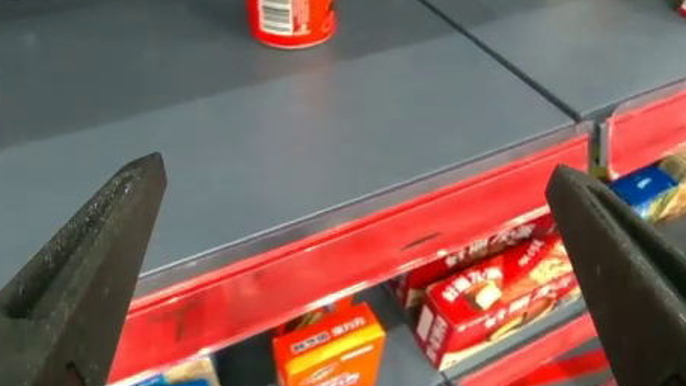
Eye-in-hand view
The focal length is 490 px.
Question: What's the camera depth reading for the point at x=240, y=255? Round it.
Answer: 24cm

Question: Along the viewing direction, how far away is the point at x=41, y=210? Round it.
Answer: 25cm

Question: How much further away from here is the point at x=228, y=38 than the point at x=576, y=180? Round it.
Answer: 25cm

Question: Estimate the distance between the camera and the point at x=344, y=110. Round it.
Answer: 32cm

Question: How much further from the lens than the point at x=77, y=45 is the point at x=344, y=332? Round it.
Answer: 12cm

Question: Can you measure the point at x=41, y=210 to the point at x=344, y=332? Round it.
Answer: 30cm

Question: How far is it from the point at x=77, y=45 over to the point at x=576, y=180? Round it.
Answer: 36cm

